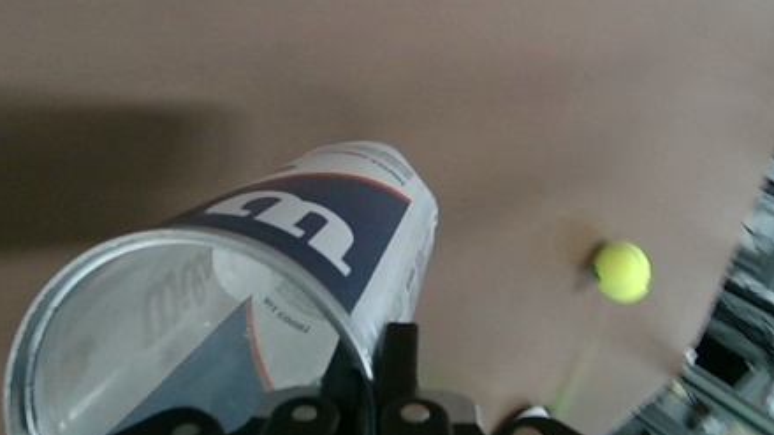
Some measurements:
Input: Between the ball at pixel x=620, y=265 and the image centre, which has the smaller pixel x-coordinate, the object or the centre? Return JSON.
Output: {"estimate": "the centre"}
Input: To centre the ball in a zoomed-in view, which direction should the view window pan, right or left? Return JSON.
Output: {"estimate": "right"}
